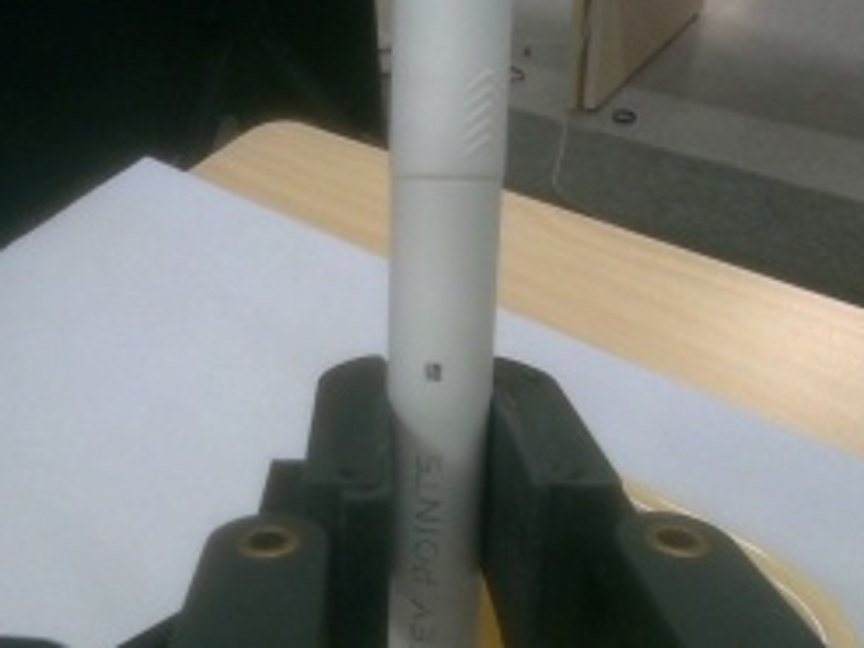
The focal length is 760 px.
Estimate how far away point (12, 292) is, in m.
0.370
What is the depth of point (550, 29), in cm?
193.7
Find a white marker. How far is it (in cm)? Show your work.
Pixel: (438, 474)
Opposite edges: (385, 365), (490, 369)
Size in pixels = √((490 − 385)² + (369 − 365)²) = 105 px
Physical size ≈ 1.2 cm
Distance from the camera = focal length × physical size / size in pixels = 760 × 1.2 / 105 = 8.7 cm
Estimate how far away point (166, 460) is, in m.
0.288
